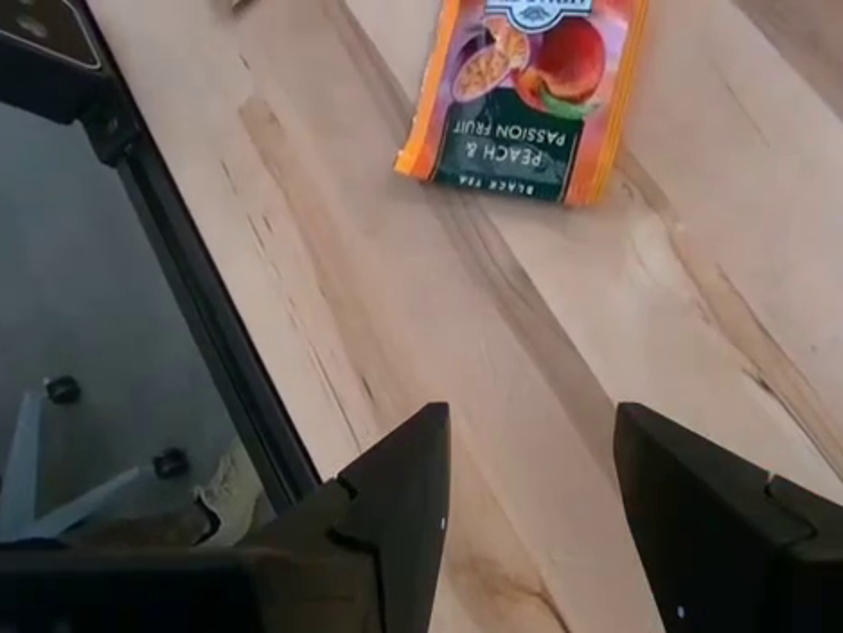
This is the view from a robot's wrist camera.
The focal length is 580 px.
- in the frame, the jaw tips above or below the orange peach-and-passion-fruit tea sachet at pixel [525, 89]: below
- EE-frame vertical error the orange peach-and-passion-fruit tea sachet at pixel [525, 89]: up by 6 cm
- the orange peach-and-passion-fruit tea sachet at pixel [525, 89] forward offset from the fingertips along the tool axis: 8 cm
